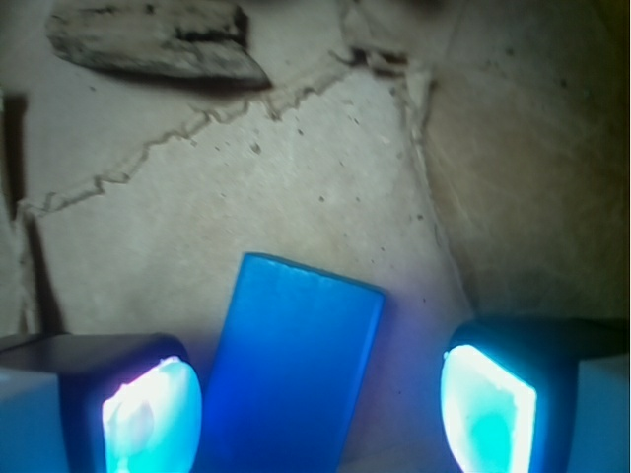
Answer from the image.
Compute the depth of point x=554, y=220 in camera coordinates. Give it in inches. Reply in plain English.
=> Point x=554, y=220 appears at a camera distance of 2.5 inches.
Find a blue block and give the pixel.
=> x=291, y=365
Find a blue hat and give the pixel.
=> I can't answer that: there isn't a blue hat in the photo.
